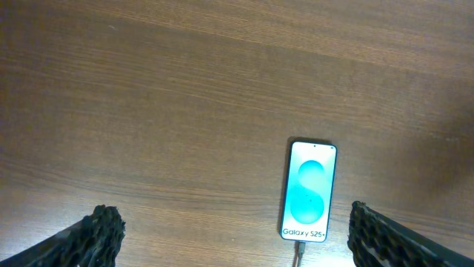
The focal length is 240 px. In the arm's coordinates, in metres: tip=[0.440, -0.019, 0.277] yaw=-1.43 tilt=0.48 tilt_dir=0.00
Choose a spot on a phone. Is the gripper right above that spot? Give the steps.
Phone: at (312, 156)
Going straight down, the gripper lands at: (222, 159)
Error right in the image ≈ 0.141 m
Error up in the image ≈ 0.005 m
Image right, in the arm's axes = (cos(yaw), sin(yaw)) = (cos(-1.43), sin(-1.43)) = (0.140, -0.990)
Image up, in the arm's axes = (-sin(yaw), cos(yaw)) = (0.990, 0.140)
Move = error right × image right + error up × image up = 0.141 × (0.140, -0.990) + 0.005 × (0.990, 0.140) = (0.025, -0.139) m
Target = tip + move = (0.440, -0.019) + (0.025, -0.139) = (0.465, -0.158) m
Length of the move = √(0.025² + (-0.139)²) = 0.141 m
Lined up (within 0.02 m)? 0.141 ≥ 0.02, so no
